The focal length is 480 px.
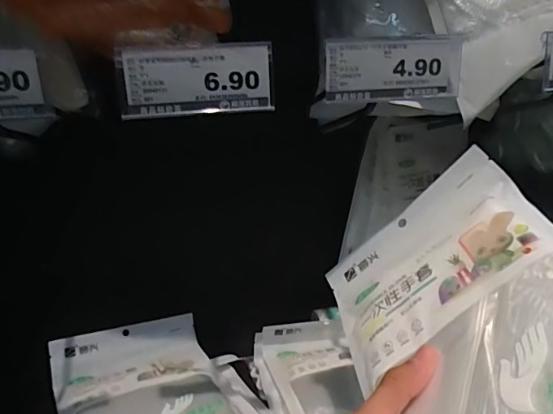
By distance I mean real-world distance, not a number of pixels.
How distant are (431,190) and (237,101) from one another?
0.176m

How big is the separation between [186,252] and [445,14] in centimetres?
53.0

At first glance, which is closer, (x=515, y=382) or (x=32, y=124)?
(x=515, y=382)

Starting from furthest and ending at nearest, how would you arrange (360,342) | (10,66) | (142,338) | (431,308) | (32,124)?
1. (142,338)
2. (32,124)
3. (360,342)
4. (431,308)
5. (10,66)

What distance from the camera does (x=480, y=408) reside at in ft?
0.798

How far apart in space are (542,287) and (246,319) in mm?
523

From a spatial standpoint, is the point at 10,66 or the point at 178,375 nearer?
the point at 10,66

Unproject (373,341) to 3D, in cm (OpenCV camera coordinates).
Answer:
(6.8, 9.4, 33.3)

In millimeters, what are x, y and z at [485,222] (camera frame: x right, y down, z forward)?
(141, 11, 323)

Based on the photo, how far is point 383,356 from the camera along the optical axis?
317 mm

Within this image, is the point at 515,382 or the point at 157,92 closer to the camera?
the point at 515,382

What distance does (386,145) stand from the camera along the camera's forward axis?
610 mm

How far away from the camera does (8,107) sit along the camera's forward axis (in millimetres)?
294

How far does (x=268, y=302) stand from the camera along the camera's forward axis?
0.751 meters

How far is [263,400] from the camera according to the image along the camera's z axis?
511 mm

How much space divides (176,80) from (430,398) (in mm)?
248

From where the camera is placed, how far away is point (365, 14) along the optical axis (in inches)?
18.93

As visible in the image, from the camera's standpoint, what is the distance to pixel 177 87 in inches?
12.11

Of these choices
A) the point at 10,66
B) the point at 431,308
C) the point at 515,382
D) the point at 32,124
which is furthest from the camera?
the point at 32,124

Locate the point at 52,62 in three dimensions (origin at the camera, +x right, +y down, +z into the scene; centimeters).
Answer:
(-21.9, -14.1, 46.5)

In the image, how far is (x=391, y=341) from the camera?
0.320 m

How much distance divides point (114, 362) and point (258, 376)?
0.552ft

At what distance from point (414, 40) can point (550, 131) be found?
327mm
